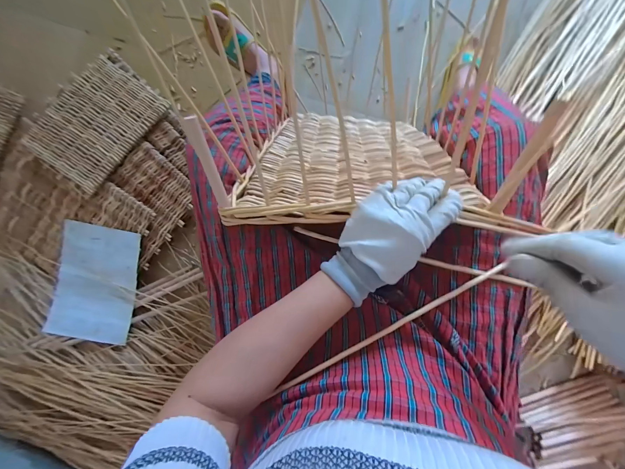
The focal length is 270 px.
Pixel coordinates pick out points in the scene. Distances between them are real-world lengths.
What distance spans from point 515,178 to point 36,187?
1.13 metres

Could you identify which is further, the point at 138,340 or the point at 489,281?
the point at 138,340

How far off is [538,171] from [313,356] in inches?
14.75

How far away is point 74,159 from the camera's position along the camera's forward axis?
70.8cm

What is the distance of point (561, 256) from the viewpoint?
0.720 ft

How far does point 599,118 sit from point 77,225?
1.39 m

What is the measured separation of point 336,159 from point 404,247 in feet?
0.87

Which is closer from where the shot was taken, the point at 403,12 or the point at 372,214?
the point at 372,214

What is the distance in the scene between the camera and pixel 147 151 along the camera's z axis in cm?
74.0

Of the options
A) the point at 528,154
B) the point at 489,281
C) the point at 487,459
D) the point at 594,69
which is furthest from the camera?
the point at 594,69

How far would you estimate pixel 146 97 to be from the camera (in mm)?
745

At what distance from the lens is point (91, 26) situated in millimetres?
849

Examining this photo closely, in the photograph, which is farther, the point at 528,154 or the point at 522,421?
the point at 522,421

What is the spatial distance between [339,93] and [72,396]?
3.650ft

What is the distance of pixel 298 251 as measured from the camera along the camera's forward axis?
401 millimetres

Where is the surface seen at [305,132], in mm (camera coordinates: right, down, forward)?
(-15, -228, 608)

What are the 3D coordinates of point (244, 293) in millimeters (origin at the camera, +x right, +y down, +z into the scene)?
(-99, 86, 396)

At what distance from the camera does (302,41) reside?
2.463 ft

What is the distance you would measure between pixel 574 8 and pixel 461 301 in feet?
2.99

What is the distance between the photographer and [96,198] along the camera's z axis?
2.354 ft

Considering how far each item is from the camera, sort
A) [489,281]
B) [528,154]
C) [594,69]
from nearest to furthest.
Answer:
1. [528,154]
2. [489,281]
3. [594,69]

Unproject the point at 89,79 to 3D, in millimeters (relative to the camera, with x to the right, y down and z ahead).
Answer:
(-603, -419, 731)

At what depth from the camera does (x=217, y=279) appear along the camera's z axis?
1.329 ft
